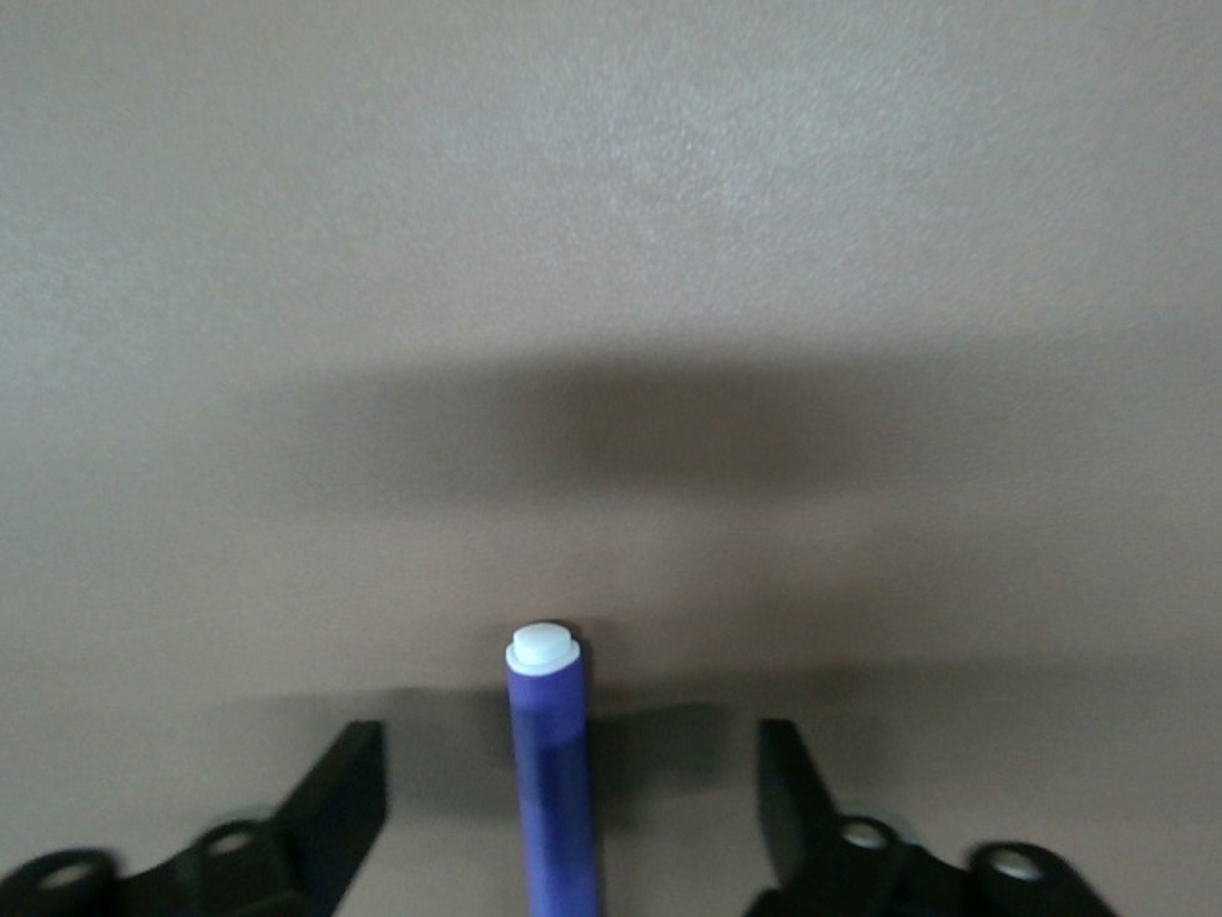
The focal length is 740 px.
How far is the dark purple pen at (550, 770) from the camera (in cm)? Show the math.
True size ≈ 1.5 cm
Edge pixels: (516, 773), (589, 768)
Size in the image = sqrt((589 - 516)^2 + (773 - 768)^2) = 73 px
Distance = focal length * true size / size in the image = 740 * 1.5 / 73 = 15.2 cm
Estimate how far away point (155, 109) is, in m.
0.140
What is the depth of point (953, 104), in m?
0.125
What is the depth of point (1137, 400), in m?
0.133
